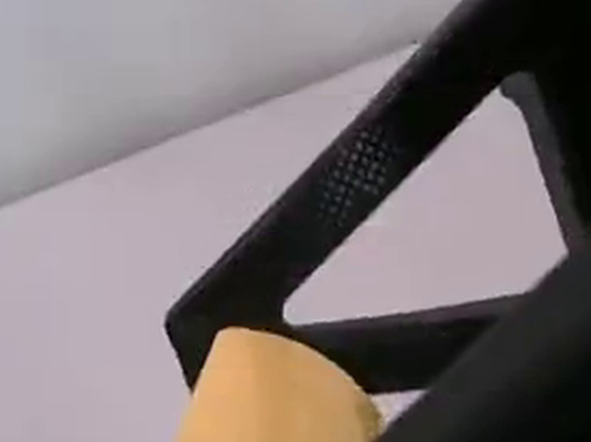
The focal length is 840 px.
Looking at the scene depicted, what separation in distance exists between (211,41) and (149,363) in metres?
0.22

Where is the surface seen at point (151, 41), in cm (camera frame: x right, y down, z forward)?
(-7.8, -9.7, 47.4)

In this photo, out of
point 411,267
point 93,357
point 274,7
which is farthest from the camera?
point 274,7

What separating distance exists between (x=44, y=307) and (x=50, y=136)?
0.12 m

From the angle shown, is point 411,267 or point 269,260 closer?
point 269,260

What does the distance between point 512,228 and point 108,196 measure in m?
0.21

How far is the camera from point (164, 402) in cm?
33.4

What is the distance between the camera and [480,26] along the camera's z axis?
0.368 ft

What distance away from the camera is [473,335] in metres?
0.12

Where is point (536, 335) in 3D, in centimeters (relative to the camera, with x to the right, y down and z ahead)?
(1.5, 0.7, 5.0)

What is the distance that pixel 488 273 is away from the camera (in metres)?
0.39

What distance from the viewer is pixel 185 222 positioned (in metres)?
0.43

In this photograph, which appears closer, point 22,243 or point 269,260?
point 269,260

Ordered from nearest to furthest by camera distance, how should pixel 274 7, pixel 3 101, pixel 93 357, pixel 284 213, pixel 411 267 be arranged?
pixel 284 213 < pixel 93 357 < pixel 411 267 < pixel 3 101 < pixel 274 7

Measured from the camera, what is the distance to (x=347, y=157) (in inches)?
4.37

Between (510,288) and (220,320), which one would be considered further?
(510,288)

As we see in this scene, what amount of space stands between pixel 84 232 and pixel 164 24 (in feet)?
0.42

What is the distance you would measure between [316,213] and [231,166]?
36.0cm

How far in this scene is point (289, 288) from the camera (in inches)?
4.45

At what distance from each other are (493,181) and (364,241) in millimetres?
89

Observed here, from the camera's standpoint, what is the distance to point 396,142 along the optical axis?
11.2cm

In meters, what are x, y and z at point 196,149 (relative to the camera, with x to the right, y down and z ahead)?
(-0.055, -0.040, 0.483)

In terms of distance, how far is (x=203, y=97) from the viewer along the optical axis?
0.51 metres
